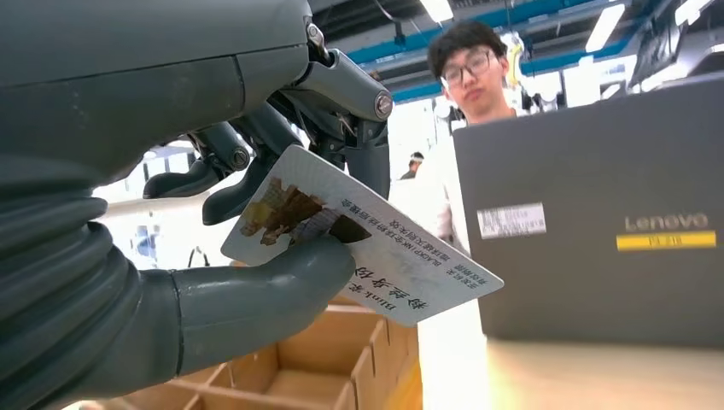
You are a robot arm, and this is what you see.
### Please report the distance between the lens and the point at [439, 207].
Approximately 111.7 centimeters

